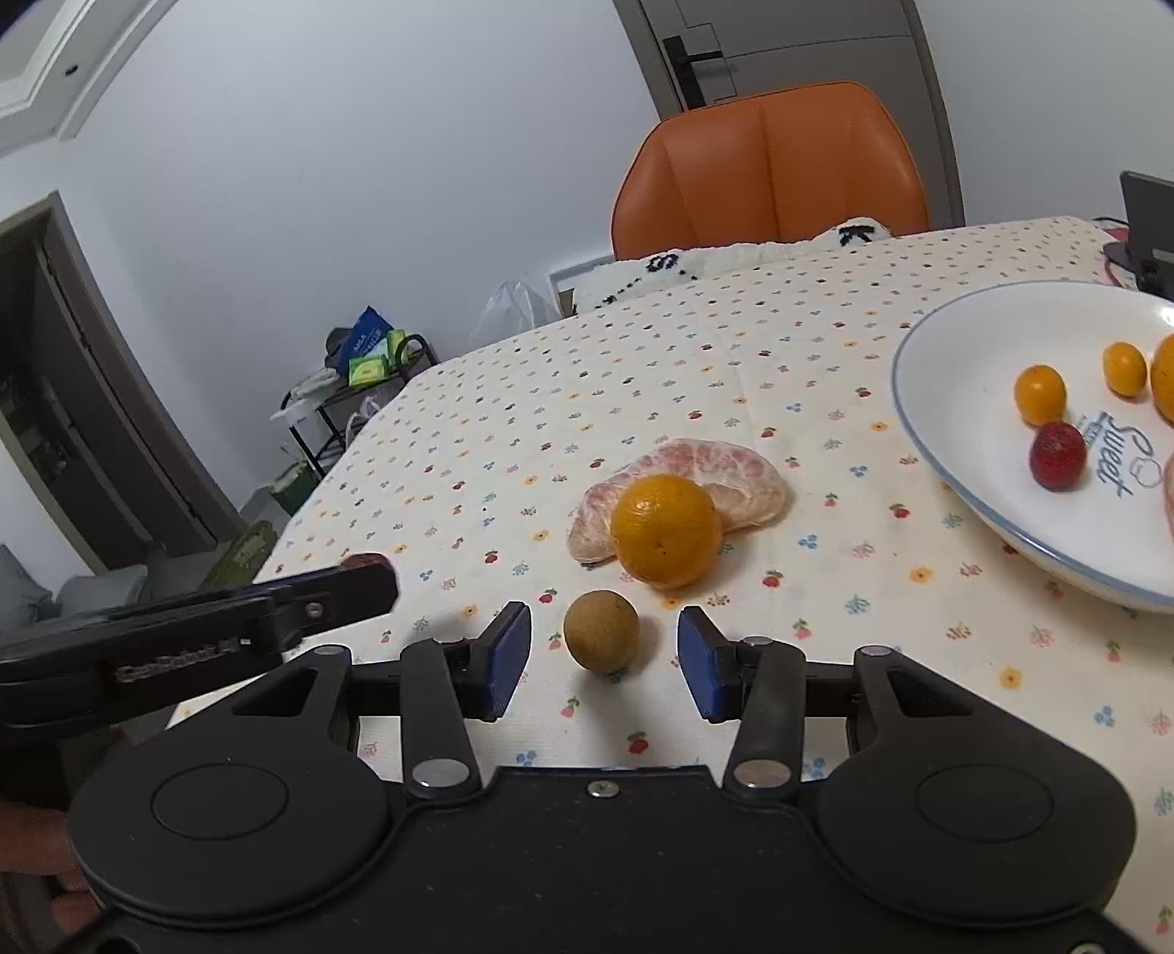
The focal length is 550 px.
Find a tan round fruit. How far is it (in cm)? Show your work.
Location: (601, 624)
Endpoints: (601, 591), (601, 674)
Apparent size = 674 - 591 = 83 px
Actual size ≈ 2.7 cm
Distance from the camera = focal length × actual size / apparent size = 550 × 2.7 / 83 = 17.9 cm
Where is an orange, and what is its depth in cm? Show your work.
Location: (666, 525)
Endpoints: (614, 510), (717, 552)
Apparent size = √((717 - 614)² + (552 - 510)²) = 111 px
Actual size ≈ 3.7 cm
Distance from the camera = focal length × actual size / apparent size = 550 × 3.7 / 111 = 18.3 cm
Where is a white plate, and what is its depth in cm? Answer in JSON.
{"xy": [963, 336], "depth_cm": 20.1}
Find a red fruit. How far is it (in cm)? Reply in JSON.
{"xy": [1057, 455], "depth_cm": 14.1}
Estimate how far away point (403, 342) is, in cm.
168.1
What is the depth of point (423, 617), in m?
0.23
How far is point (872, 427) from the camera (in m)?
0.22
